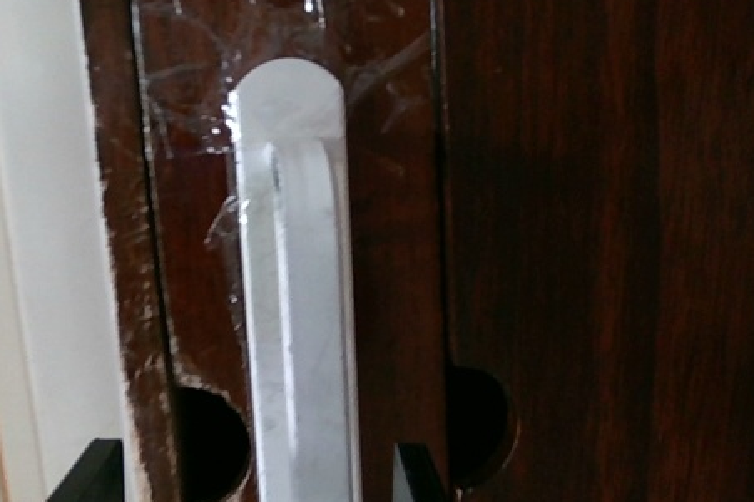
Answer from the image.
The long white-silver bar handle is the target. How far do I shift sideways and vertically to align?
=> That's 12mm right and 19mm up.
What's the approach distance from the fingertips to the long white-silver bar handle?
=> The long white-silver bar handle: 7mm.
